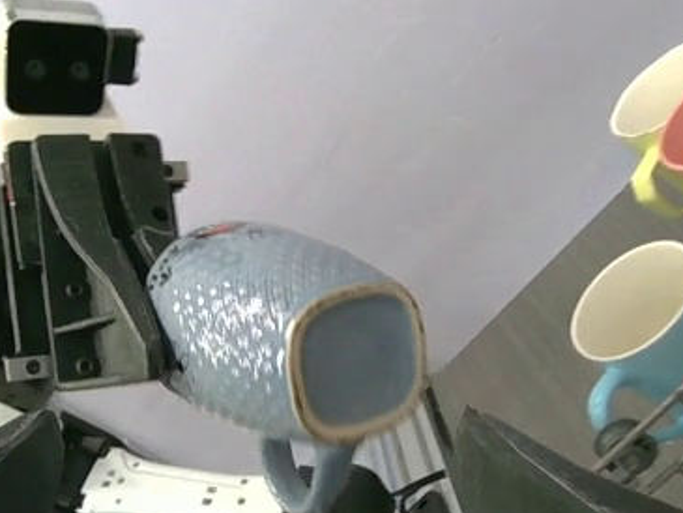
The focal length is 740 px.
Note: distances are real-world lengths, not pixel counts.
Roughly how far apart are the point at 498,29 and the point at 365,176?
17.9 centimetres

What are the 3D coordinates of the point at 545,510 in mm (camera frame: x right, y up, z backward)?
(27, -34, -99)

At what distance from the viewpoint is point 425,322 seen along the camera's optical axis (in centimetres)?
82.2

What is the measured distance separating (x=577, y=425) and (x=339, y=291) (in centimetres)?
43.3

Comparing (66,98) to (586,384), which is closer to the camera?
(66,98)

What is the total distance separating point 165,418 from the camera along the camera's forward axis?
0.841 metres

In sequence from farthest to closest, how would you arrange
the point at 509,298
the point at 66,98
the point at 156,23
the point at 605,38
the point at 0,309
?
the point at 509,298, the point at 605,38, the point at 156,23, the point at 0,309, the point at 66,98

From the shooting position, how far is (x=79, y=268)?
0.912 feet

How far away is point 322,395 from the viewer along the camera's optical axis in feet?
0.606

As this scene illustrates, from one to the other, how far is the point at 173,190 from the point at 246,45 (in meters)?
0.414

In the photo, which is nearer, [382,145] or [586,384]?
[586,384]

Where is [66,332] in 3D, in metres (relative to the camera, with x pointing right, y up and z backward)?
(-0.105, -0.029, -0.270)

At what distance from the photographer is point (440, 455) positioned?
0.674 metres

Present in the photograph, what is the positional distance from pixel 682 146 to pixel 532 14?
0.285m

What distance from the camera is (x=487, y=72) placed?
72.8 centimetres

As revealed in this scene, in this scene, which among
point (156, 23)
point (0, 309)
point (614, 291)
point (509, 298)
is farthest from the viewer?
point (509, 298)

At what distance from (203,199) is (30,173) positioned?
1.520 feet

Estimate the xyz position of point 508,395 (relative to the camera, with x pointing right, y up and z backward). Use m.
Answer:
(0.146, -0.123, -0.654)

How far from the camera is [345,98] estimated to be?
724 millimetres

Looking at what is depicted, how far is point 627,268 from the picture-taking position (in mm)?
471

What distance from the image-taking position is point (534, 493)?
4.05 inches

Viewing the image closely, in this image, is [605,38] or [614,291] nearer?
[614,291]

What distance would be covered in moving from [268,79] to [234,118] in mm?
49
